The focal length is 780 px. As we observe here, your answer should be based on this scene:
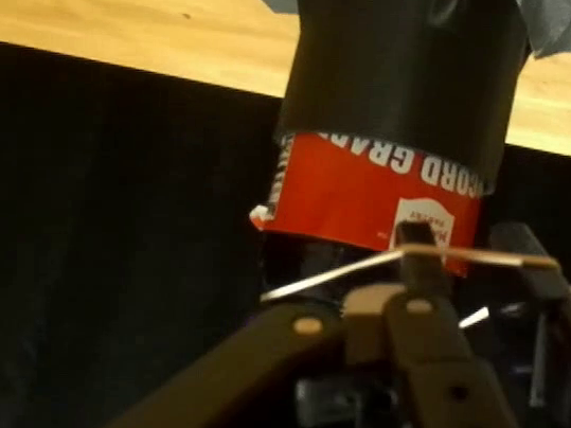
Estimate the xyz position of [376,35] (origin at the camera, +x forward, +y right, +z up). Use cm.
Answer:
(24.5, 2.9, 5.7)

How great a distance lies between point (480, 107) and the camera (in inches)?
9.85

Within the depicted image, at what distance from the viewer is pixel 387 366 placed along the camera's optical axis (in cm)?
11.7

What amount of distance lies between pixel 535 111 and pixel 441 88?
0.20m

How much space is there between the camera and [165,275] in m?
0.85

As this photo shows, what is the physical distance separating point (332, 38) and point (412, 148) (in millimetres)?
47

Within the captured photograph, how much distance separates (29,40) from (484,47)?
452 mm

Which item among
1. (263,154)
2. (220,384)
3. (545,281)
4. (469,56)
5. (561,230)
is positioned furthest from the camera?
(263,154)

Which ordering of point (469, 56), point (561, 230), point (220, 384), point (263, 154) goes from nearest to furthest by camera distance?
point (220, 384) → point (469, 56) → point (561, 230) → point (263, 154)

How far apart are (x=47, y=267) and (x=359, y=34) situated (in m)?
0.71

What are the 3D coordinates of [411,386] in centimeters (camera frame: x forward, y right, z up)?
(9.8, 1.6, -2.1)

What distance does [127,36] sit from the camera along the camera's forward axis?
0.51 metres

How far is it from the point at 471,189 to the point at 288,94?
0.237 ft

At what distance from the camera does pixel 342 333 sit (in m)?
0.12

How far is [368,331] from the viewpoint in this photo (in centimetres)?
12.7

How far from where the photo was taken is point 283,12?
1.190 ft

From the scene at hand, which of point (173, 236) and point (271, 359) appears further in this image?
point (173, 236)

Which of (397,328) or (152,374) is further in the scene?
(152,374)

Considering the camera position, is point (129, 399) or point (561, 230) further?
point (129, 399)

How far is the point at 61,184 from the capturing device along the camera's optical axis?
0.90 metres

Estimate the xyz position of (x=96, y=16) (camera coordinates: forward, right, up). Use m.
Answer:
(0.471, -0.114, 0.120)

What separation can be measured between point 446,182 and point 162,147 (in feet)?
2.14

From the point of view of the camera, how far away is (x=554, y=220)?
721mm
